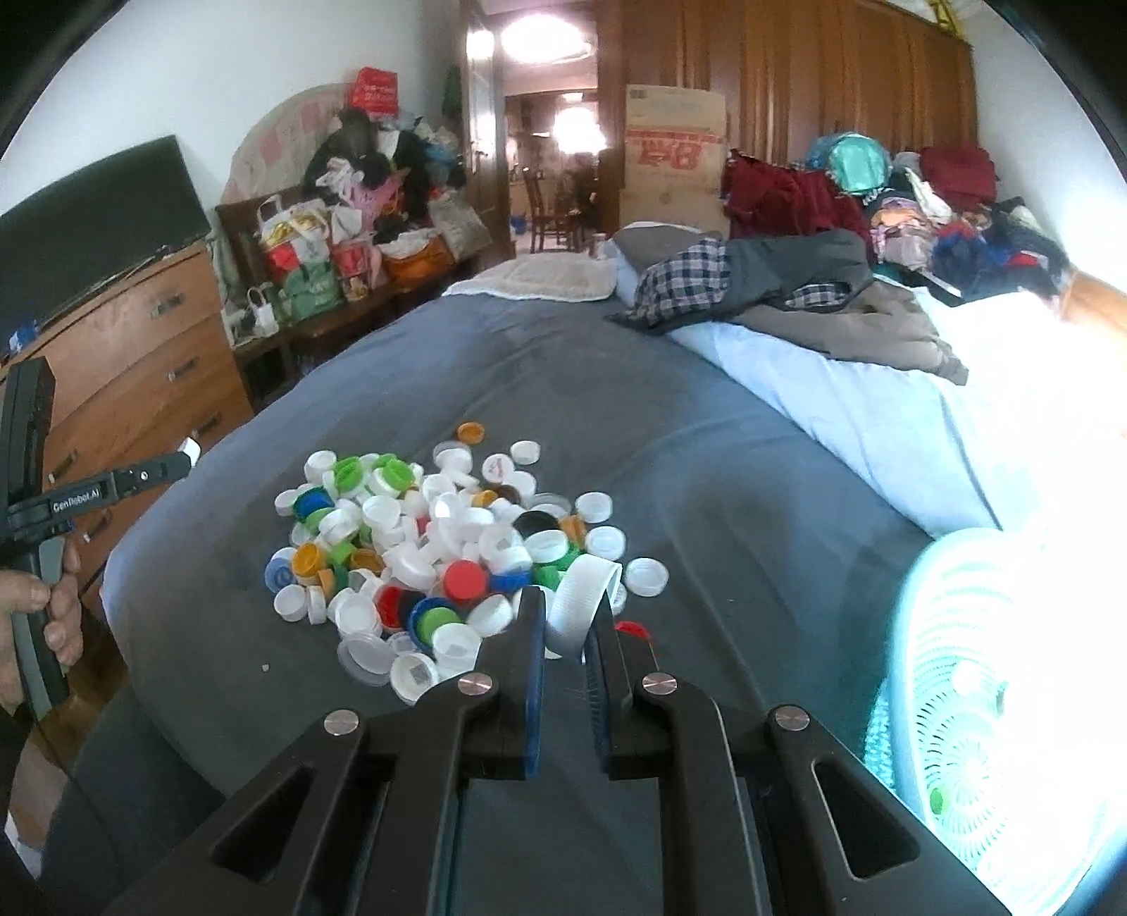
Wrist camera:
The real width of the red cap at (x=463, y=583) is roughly 0.030m.
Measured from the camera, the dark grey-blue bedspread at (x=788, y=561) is 0.356m away.
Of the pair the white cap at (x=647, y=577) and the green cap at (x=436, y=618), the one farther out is the white cap.
